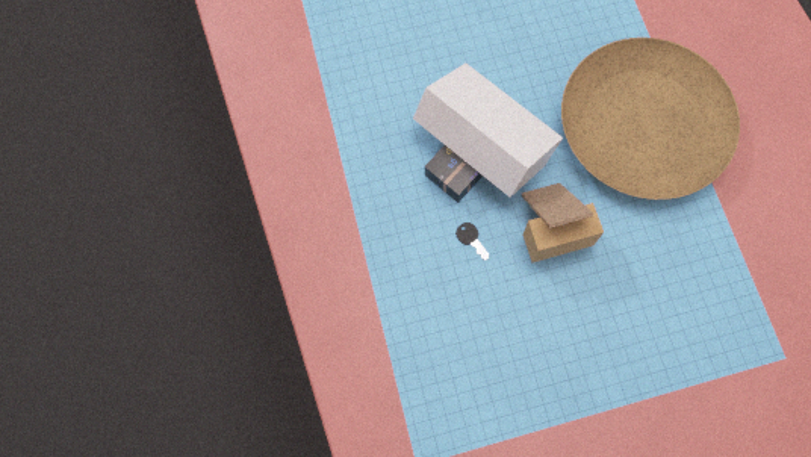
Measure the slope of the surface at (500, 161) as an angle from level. approx. 60 degrees
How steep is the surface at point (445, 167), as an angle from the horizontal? approx. 0 degrees
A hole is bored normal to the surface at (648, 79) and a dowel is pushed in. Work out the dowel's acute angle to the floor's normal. approx. 1 degree
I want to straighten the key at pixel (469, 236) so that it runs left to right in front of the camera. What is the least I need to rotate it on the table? approx. 55 degrees
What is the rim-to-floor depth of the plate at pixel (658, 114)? approx. 0.8 inches
